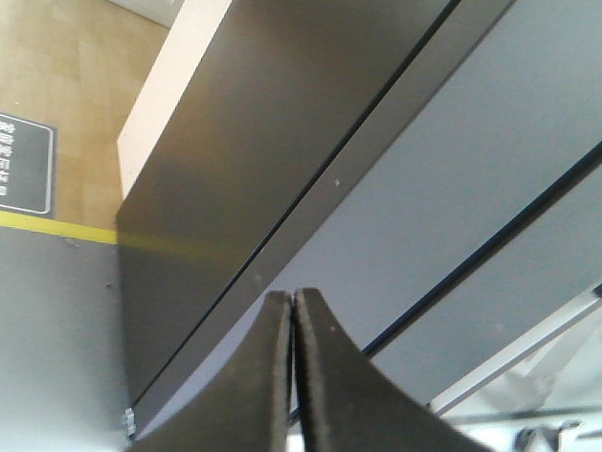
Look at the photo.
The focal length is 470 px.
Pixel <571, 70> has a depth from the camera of 61.6 cm.
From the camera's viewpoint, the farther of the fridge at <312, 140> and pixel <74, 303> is pixel <74, 303>.
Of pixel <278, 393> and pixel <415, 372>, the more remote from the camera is pixel <415, 372>.
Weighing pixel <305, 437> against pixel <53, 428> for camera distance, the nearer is pixel <305, 437>.
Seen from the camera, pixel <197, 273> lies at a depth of 97.3 cm.
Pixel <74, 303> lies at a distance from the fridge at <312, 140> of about 85.0 cm.
